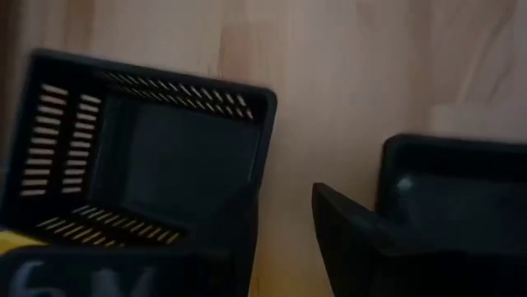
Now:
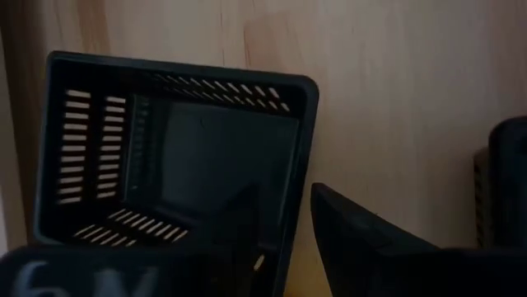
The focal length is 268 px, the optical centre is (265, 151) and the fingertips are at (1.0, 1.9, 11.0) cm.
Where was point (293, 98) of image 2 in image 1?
[256, 106]
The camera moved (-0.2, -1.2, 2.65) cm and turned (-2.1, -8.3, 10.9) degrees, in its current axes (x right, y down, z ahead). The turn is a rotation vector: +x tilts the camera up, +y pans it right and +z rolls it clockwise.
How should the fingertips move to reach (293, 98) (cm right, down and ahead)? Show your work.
In image 1: (256, 106)
Lens distortion: small
Without the rotation = (256, 106) rotated by (2.1, 8.3, -10.9) degrees = (285, 95)
Shift in x = 285 − 293 = -8 px, too small to triangulate
Depth by eye ≈ 11.9 cm
Right of the camera = (x − centre x) × depth ÷ focal length = (293 − 265) × 11.9 ÷ 268 = 1.2 cm
Down from the camera = (y − centre y) × depth ÷ focal length = (98 − 151) × 11.9 ÷ 268 = -2.4 cm
From the fingertips = (right, down, depth) − fingertips = (1.2, -2.4, 11.9) − (1.0, 1.9, 11.0) = (0.2, -4.3, 0.9) cm
Between the fingers? no
